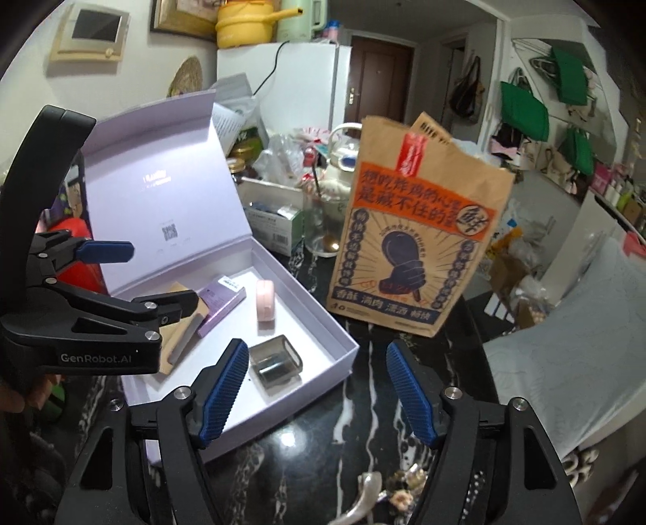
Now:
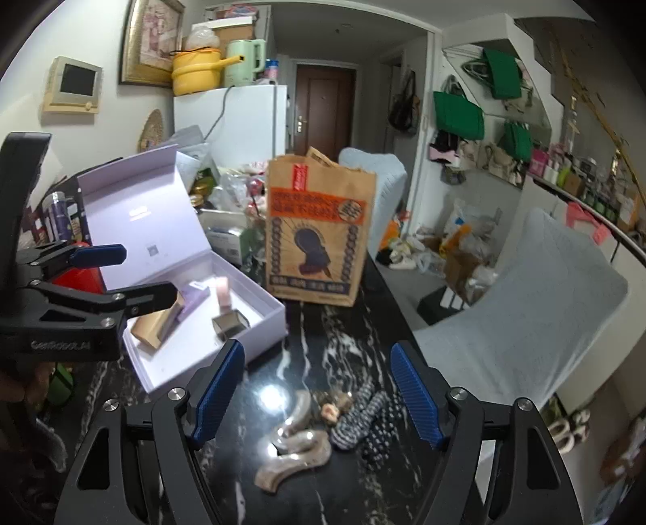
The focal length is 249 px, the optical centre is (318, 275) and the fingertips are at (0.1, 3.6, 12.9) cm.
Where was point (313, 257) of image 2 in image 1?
[404, 274]
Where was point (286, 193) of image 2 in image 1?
[384, 176]
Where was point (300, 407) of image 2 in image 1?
[368, 497]
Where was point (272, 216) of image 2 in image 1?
[356, 206]
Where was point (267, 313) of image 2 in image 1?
[331, 350]
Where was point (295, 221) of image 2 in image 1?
[389, 219]
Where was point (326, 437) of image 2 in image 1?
out of view
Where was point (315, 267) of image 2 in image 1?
[403, 287]
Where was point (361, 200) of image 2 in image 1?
[492, 208]
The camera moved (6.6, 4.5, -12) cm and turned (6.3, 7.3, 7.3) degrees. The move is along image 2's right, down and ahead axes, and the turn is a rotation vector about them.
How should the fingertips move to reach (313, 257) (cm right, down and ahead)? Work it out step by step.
In image 1: (404, 274)
Lens distortion: small
Without the rotation = (404, 274) rotated by (-6.3, -7.3, -7.3) degrees = (371, 292)
Disparity in x = 371 − 313 = 58 px
Pixels from centre = 371 − 318 = 53 px
Depth = (focal length × move right − pixels from centre × move ahead) ÷ disparity = (249 × 6.6 − 53 × (-12)) ÷ 58 = (1643.4 − (-636)) ÷ 58 = 2279.4 ÷ 58 = 39.3 cm
Right of the camera = (x − centre x) × depth ÷ focal length = (313 − 318) × 39.3 ÷ 249 = -0.8 cm
Down from the camera = (y − centre y) × depth ÷ focal length = (257 − 275) × 39.3 ÷ 249 = -2.8 cm
Offset = (right, down, depth) − fingertips = (-0.8, -2.8, 39.3) − (0.1, 3.6, 12.9) = (-0.9, -6.4, 26.4) cm
If I closed now, would that point be between the fingertips? no
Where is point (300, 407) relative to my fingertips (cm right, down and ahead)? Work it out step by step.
In image 1: (368, 497)
Lens distortion: too large to triangulate
Estimated depth ≈ 24.1 cm
Right of the camera ≈ -1.9 cm
Down from the camera ≈ 14.1 cm
Offset = (right, down, depth) − fingertips = (-1.9, 14.1, 24.1) − (0.1, 3.6, 12.9) = (-2.0, 10.5, 11.2) cm
If I closed now, would that point be between the fingertips? no
